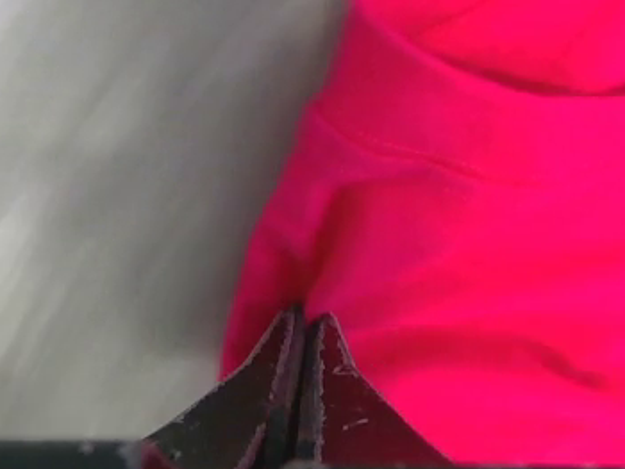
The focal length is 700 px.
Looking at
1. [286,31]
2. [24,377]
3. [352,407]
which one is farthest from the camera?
[24,377]

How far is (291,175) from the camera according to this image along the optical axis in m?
0.140

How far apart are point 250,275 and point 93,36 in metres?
0.058

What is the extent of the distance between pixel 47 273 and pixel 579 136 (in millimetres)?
109

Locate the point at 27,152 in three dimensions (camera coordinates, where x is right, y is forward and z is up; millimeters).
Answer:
(-50, 124, 14)

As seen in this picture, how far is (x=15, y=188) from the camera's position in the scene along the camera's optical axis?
127 mm

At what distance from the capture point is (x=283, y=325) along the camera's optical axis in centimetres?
13.3

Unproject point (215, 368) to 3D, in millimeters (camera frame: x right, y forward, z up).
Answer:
(-23, 164, -31)

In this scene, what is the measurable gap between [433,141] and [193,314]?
0.208ft

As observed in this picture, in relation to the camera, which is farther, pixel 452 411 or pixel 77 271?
pixel 452 411

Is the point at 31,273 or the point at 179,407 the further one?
the point at 179,407

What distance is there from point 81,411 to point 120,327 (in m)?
0.025

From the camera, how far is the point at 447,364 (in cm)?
15.9

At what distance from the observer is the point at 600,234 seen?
153mm

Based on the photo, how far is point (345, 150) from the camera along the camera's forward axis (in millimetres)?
136

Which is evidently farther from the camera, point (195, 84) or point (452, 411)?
point (452, 411)

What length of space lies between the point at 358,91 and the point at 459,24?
0.89 inches

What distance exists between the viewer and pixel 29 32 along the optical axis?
11.3cm

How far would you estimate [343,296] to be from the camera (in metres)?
0.148

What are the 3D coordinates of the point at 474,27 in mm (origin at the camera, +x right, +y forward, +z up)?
(30, 130, 39)

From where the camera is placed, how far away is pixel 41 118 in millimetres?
121

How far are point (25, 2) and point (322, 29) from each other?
0.049m

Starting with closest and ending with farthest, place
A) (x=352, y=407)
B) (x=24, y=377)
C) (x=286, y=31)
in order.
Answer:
1. (x=352, y=407)
2. (x=286, y=31)
3. (x=24, y=377)
